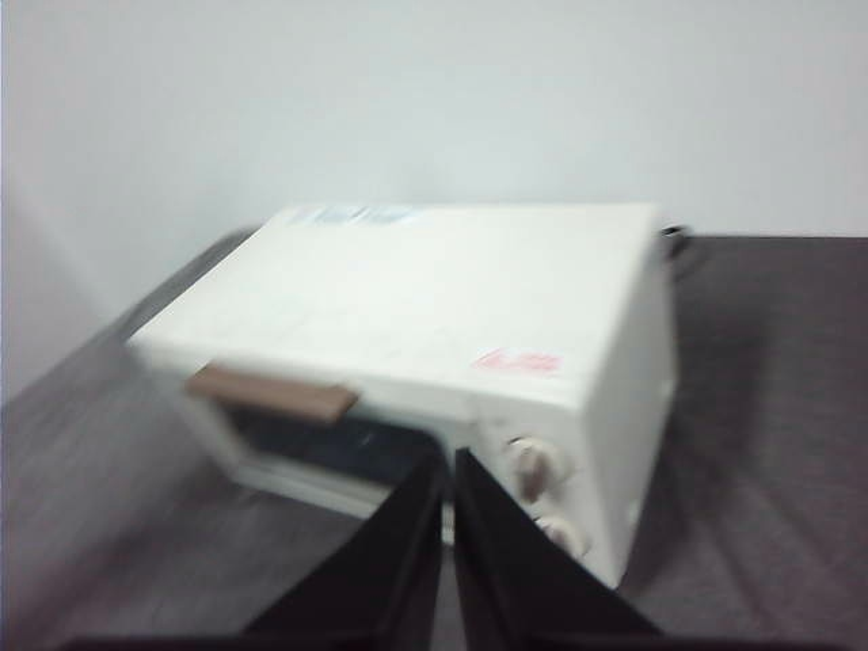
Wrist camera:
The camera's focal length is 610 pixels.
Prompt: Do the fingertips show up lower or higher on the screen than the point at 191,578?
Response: The fingertips are higher in the shot.

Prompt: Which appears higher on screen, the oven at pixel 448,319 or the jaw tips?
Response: The oven at pixel 448,319 is higher in the frame.

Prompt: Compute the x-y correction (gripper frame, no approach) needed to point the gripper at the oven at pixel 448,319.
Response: It's 0.2 cm right and 6.5 cm down.

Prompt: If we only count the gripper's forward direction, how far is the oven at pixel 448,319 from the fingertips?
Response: Still 25.8 cm.

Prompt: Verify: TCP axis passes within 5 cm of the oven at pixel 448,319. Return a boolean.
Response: False

